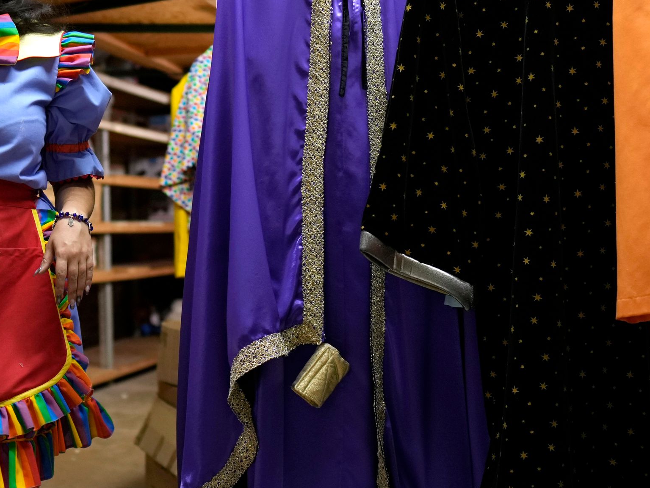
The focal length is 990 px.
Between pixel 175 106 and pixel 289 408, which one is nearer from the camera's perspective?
pixel 289 408

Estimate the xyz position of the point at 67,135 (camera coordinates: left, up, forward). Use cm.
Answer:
(49, 21, 185)

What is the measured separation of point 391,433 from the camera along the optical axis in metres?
1.80

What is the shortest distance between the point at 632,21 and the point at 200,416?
0.92 meters

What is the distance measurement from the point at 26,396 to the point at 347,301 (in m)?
0.60

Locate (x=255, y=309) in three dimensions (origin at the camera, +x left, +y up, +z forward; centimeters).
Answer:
(12, -11, 167)

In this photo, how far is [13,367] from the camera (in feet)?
5.62

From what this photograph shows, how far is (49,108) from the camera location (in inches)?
72.7

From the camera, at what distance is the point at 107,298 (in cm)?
563

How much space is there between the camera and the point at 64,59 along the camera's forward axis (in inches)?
72.3

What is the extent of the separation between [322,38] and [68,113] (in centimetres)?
50

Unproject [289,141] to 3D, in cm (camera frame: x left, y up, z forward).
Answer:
(7, 18, 175)

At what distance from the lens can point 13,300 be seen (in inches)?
68.1

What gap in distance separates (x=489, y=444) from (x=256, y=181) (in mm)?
599

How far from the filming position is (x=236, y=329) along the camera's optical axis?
167 cm

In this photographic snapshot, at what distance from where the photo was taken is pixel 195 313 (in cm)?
174

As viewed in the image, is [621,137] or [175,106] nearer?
[621,137]

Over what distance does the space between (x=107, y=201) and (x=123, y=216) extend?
3.21ft

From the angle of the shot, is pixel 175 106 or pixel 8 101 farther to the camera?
pixel 175 106

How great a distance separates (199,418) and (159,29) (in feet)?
10.1

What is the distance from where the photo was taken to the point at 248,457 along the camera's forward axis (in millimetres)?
1692
